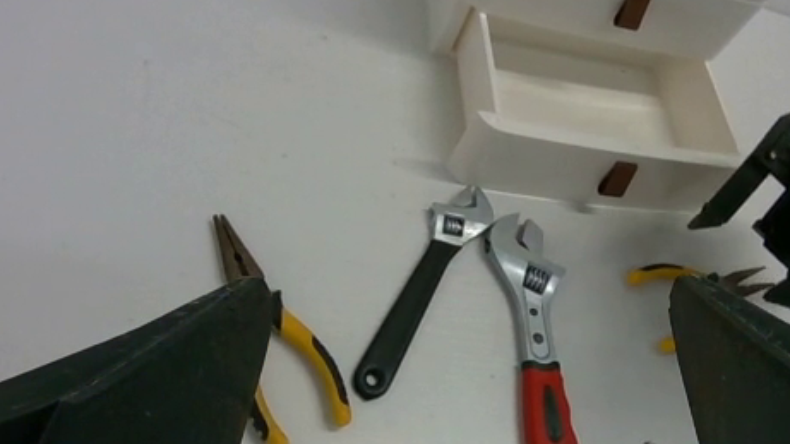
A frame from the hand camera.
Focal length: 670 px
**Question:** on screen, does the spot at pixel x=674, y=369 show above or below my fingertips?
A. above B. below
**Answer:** B. below

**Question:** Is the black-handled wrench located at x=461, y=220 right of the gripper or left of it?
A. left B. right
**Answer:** A. left

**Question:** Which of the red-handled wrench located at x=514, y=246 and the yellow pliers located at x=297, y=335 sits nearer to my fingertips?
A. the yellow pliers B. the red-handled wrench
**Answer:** A. the yellow pliers

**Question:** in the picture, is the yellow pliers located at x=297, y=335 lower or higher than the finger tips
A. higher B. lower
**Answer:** B. lower

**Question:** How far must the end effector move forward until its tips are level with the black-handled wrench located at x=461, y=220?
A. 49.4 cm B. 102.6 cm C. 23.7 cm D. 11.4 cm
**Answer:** C. 23.7 cm

